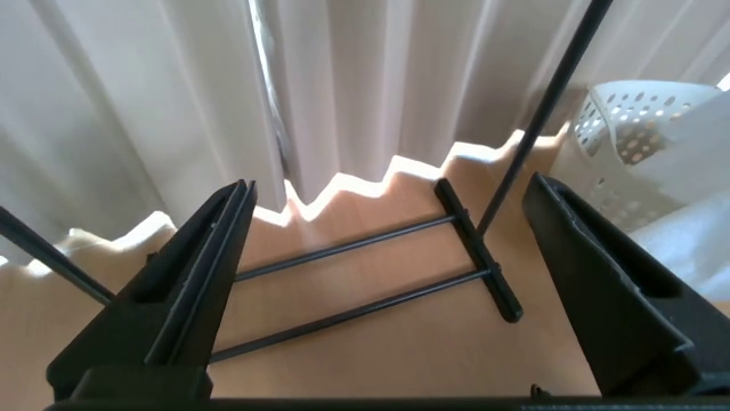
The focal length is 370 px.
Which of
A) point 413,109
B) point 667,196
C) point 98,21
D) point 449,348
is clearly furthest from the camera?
point 413,109

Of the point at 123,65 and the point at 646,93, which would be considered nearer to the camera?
the point at 123,65

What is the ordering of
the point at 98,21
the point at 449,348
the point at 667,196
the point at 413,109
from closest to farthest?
the point at 98,21, the point at 667,196, the point at 449,348, the point at 413,109

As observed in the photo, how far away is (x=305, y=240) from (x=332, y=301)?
18.6 cm

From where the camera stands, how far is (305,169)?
2.911 ft

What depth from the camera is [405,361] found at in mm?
790

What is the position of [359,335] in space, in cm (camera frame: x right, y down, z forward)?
(-0.3, 28.5, 82.2)

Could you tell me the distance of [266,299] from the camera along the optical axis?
86.8 centimetres

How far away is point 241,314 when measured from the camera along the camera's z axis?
84.5 centimetres

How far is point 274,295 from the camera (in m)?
0.874

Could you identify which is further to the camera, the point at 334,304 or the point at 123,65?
the point at 334,304

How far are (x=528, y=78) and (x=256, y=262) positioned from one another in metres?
0.817

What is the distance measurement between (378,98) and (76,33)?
518 mm

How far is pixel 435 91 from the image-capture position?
87.3cm

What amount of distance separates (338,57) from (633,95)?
2.336ft

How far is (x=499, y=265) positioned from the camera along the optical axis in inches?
35.34

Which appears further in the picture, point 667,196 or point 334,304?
point 334,304

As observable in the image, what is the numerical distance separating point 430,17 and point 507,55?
0.836 feet

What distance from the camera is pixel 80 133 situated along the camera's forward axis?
684mm

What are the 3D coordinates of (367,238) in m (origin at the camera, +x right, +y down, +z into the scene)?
(0.017, 0.083, 0.961)

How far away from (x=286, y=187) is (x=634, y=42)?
96.9 centimetres

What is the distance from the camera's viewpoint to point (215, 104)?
2.365 feet

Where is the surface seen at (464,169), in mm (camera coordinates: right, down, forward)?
(312, -110, 1126)
